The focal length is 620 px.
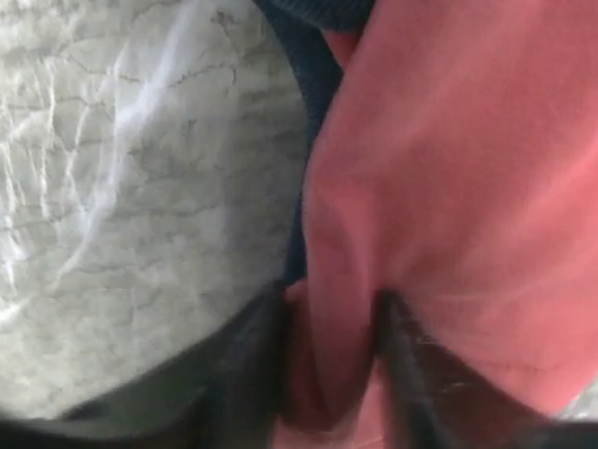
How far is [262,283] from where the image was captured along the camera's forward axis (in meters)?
0.17

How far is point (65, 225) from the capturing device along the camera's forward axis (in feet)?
0.48

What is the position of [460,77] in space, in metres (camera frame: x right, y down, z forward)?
(0.036, -0.032, 0.132)

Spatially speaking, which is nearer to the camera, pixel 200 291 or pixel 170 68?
pixel 170 68

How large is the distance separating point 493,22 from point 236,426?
0.10 metres

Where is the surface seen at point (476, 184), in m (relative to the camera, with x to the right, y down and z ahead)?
(0.041, -0.009, 0.139)

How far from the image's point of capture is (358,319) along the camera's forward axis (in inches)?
5.32

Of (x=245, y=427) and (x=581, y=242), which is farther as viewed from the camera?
(x=581, y=242)

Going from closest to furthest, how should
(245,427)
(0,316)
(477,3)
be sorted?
1. (245,427)
2. (477,3)
3. (0,316)

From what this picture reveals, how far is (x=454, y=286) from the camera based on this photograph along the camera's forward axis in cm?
14.9

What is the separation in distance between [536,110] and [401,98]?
34 millimetres

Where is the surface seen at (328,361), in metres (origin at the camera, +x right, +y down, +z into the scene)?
(0.007, 0.031, 0.136)

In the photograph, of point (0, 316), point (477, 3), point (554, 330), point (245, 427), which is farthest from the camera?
point (554, 330)

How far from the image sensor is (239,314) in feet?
0.41

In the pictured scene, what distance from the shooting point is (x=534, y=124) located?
0.14 metres

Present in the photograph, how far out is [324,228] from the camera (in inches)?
5.13

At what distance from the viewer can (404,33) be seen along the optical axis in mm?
126

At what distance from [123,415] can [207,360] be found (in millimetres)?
25

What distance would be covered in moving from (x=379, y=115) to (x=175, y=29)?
0.05m

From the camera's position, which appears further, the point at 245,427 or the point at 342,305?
the point at 342,305

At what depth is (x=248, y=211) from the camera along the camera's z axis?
0.524ft

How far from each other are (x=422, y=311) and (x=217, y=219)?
0.185 ft
